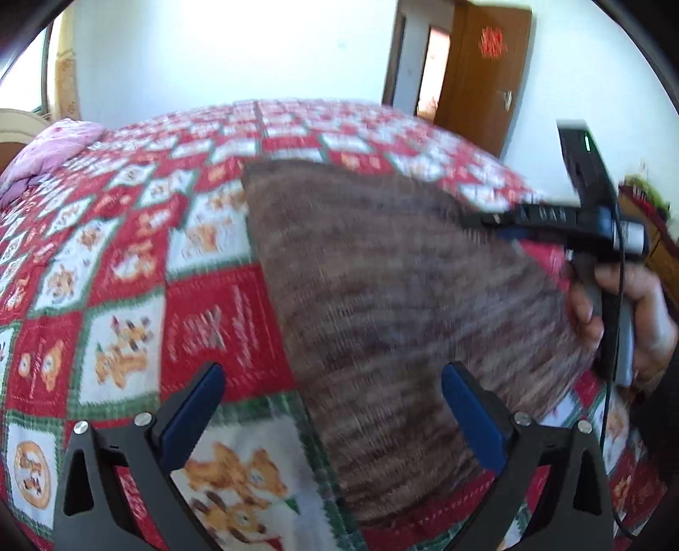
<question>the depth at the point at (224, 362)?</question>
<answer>approximately 13 centimetres</answer>
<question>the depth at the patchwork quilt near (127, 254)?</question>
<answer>approximately 19 centimetres</answer>
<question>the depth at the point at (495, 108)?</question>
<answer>approximately 149 centimetres</answer>
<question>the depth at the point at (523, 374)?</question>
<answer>approximately 12 centimetres</answer>
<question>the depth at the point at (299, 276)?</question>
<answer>approximately 12 centimetres</answer>
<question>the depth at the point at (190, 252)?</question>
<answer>approximately 19 centimetres</answer>
